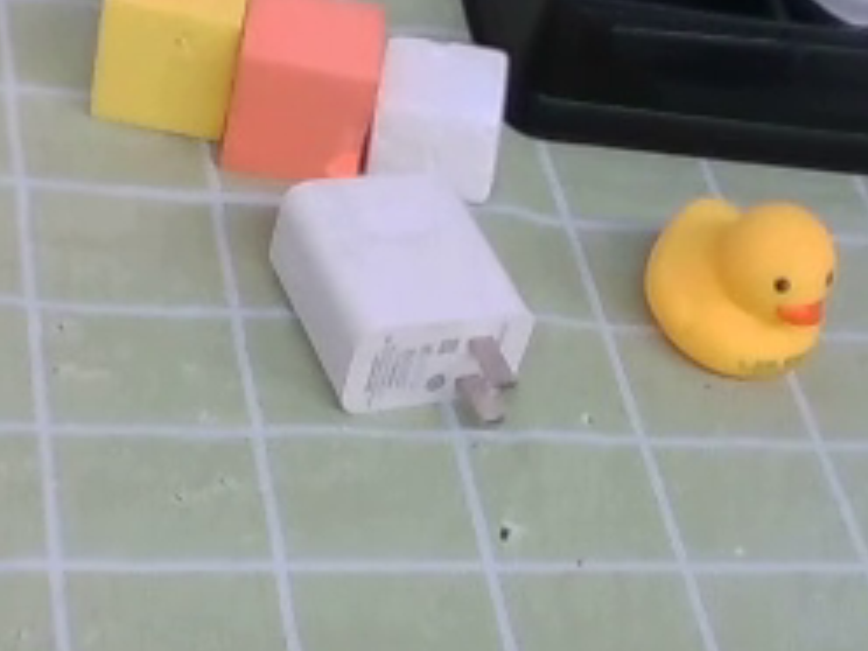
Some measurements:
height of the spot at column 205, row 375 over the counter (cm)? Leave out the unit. 0.0
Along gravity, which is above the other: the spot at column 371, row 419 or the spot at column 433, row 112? spot at column 433, row 112
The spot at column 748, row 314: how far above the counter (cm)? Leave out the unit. 2.0
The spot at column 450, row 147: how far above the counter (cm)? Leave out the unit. 1.9
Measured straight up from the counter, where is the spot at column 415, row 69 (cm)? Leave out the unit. 2.8
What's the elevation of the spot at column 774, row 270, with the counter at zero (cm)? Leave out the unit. 3.3
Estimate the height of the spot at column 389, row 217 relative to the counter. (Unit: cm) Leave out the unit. 2.7
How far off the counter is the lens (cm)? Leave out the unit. 34.5
